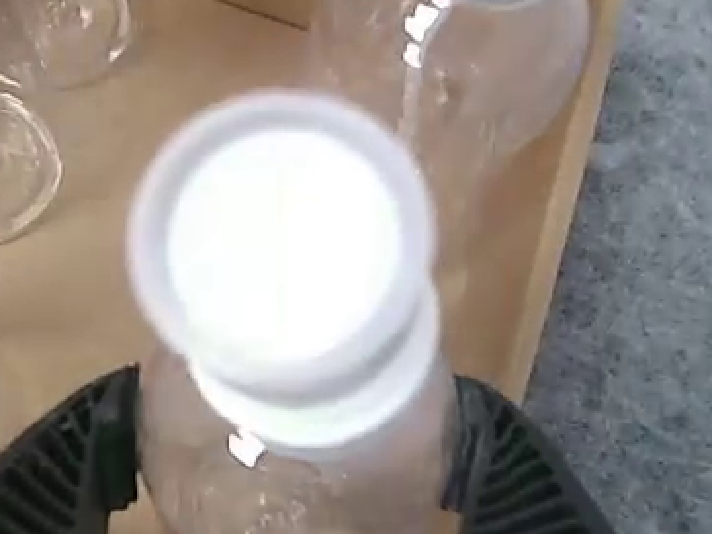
Q: Which is further into the scene, pixel (24, 521) or pixel (8, 204)? Tell me briefly.
A: Out of pixel (24, 521) and pixel (8, 204), the one further from the camera is pixel (8, 204).
Q: Say the depth of pixel (634, 241). Tell me briefly.
A: In camera coordinates, pixel (634, 241) has a depth of 216 mm.
Q: Quick sanity check: pixel (636, 319) more than 300 mm out from the camera?
A: no
Q: Please compute the straight-line distance between pixel (8, 204) and pixel (583, 310). Tell me briefly.
A: The direct distance between pixel (8, 204) and pixel (583, 310) works out to 133 mm.
Q: Please tell me the depth of pixel (695, 396) as seen from the camera. Tell me briefly.
A: Pixel (695, 396) has a depth from the camera of 205 mm.
Q: From pixel (681, 360), how far is pixel (24, 521)? Tell me briefly.
A: The Euclidean distance from pixel (681, 360) to pixel (24, 521) measures 157 mm.
Q: Pixel (583, 310) — depth? Tell me briefly.
A: In this image, the depth of pixel (583, 310) is roughly 208 mm.
